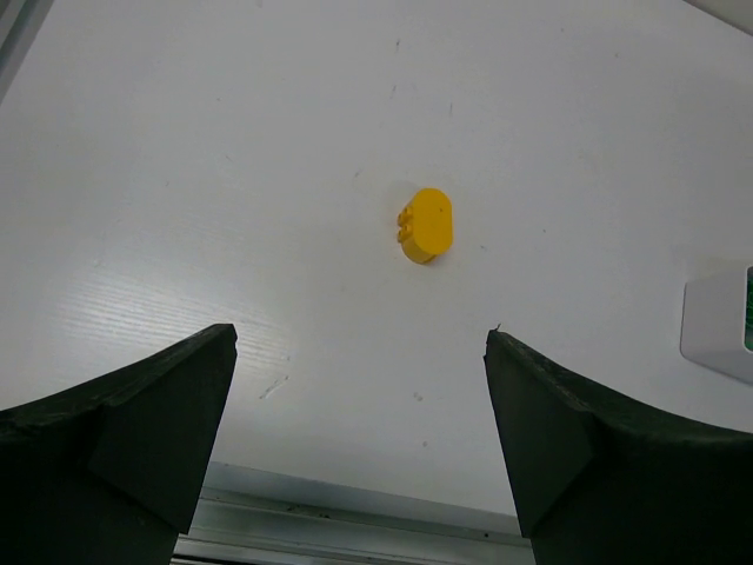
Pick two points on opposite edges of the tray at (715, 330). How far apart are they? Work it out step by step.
Real size ≈ 10.6 cm
Edges: (716, 273), (716, 371)
Size in pixels = 371 - 273 = 98 px
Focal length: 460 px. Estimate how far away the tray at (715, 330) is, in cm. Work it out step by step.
Depth = focal length * real size / size in pixels = 460 * 10.6 / 98 = 49.8 cm
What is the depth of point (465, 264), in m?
0.447
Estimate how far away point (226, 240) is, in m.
0.387
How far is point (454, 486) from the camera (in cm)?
39.9
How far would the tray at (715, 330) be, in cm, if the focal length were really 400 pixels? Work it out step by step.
Depth = focal length * real size / size in pixels = 400 * 10.6 / 98 = 43.3 cm
